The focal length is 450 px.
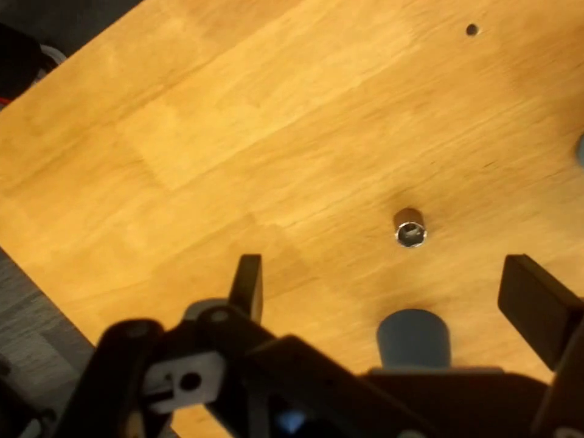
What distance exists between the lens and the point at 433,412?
8.3 cm

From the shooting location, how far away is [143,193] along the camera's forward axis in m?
0.45

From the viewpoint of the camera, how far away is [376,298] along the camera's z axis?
0.46 metres

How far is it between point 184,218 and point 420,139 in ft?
0.80

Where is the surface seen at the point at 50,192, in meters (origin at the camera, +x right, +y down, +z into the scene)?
(-0.249, -0.027, 0.470)

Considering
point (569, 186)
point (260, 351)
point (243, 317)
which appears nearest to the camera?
point (260, 351)

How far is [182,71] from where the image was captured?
390 millimetres

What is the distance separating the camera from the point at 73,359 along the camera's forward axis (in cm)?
165.2

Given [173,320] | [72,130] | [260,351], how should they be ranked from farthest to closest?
1. [173,320]
2. [72,130]
3. [260,351]

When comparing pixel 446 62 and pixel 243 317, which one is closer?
pixel 243 317

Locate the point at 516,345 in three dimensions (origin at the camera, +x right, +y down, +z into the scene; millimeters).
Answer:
(234, 132, 458)

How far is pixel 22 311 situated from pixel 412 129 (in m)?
1.64

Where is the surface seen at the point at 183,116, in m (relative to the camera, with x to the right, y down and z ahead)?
(-0.098, -0.093, 0.408)

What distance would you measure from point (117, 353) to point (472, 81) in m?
0.34

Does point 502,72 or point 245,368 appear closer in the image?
point 245,368

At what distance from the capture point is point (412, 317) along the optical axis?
0.45 m

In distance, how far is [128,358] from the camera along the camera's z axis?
3.81 inches

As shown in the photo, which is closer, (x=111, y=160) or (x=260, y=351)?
(x=260, y=351)

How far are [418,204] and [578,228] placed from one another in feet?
0.47

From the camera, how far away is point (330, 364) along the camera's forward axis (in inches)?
3.50

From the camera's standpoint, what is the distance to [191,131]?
1.356 ft

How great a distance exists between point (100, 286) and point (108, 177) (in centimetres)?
14.2

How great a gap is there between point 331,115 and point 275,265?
166mm
